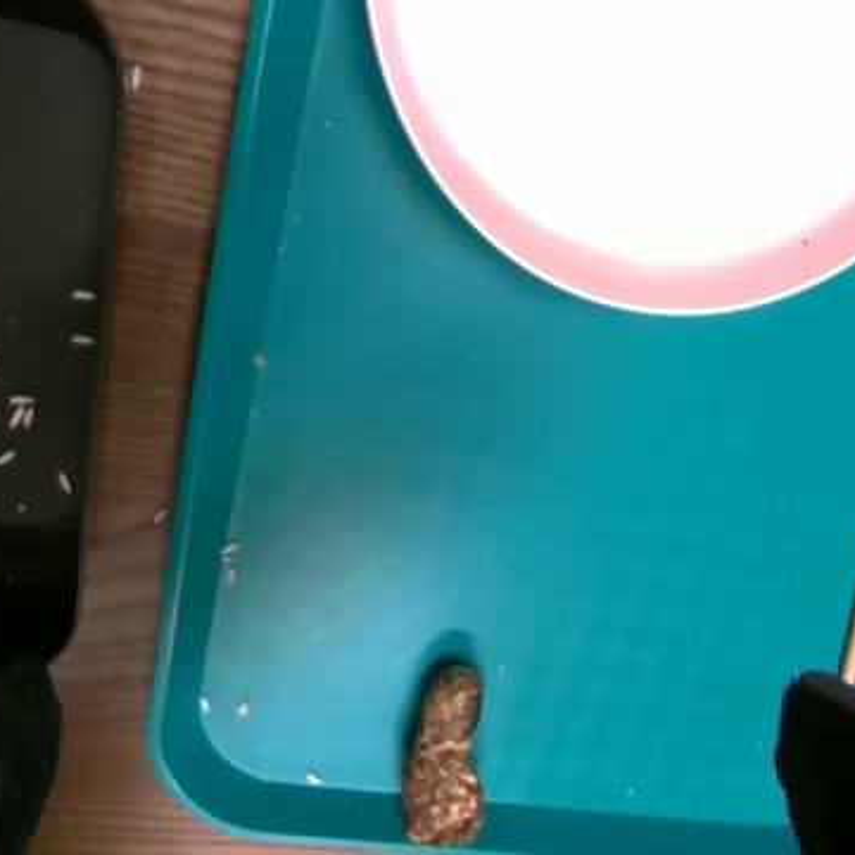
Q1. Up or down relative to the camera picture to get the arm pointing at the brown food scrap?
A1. down

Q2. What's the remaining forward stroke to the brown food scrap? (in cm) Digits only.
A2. 11.7

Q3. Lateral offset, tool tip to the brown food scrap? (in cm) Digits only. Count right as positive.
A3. 0.8

